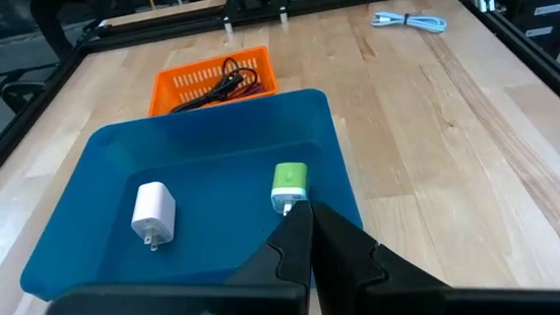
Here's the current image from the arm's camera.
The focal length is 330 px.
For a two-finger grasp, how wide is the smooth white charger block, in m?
Somewhere near 0.042 meters.
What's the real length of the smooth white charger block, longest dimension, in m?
My estimate is 0.063 meters.
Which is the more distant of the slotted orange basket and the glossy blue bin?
It's the slotted orange basket.
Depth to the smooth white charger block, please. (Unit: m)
Around 0.291 meters.
